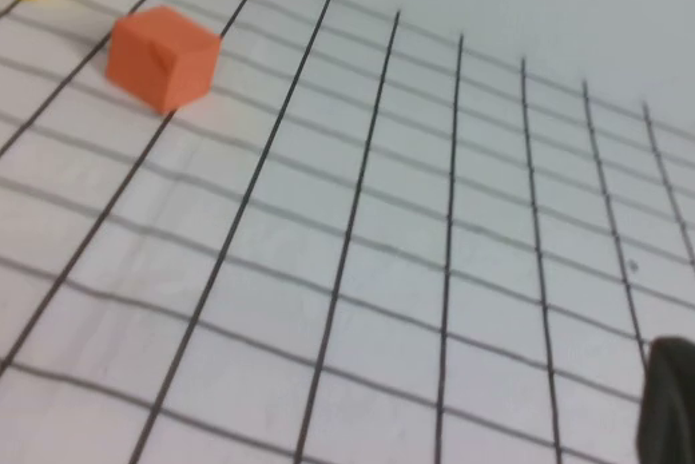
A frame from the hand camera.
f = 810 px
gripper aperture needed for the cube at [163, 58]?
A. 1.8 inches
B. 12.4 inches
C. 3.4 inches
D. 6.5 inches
A
